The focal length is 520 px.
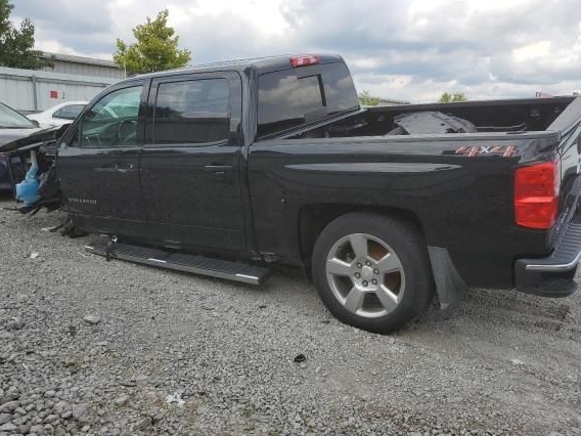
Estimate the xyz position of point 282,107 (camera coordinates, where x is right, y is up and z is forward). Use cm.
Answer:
(-6, 86, 404)

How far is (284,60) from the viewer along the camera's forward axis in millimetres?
4144

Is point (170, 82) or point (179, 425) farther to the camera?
point (170, 82)

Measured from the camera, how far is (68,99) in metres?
19.0

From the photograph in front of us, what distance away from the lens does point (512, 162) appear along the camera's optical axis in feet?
8.94

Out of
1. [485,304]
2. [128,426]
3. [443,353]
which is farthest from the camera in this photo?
[485,304]

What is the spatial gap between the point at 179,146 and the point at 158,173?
1.06ft

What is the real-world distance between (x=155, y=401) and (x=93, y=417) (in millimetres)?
294

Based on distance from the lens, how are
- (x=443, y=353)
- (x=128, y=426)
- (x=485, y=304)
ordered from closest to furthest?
(x=128, y=426)
(x=443, y=353)
(x=485, y=304)

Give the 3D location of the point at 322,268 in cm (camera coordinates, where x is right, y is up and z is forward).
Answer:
(22, -35, 355)

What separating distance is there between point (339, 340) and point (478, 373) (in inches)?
33.6

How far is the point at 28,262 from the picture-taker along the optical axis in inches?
188

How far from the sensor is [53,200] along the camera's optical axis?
5.65 m

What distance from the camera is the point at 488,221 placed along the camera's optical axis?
2.88 metres

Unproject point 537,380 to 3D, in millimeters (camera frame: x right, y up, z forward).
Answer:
(1378, -904, 2870)

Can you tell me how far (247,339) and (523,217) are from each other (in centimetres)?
180

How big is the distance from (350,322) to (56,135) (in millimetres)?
4237

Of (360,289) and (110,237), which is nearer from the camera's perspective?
(360,289)

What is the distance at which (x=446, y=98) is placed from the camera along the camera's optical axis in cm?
2980

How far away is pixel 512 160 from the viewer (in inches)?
107

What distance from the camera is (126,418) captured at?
2464 mm

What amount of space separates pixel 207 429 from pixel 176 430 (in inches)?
5.5

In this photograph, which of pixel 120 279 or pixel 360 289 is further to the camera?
pixel 120 279
